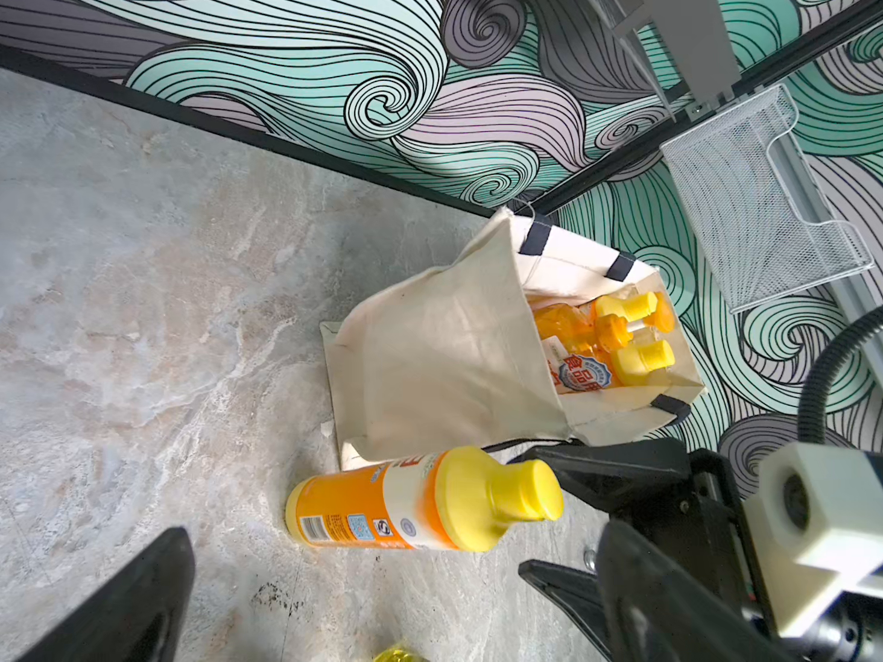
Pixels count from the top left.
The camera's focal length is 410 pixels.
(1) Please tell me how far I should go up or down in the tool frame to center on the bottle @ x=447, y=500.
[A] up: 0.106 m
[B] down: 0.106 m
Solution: B
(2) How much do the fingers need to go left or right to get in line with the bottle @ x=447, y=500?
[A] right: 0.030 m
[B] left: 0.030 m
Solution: A
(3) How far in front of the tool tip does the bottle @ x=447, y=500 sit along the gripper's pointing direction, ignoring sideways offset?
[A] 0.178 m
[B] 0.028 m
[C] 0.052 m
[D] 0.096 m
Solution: D
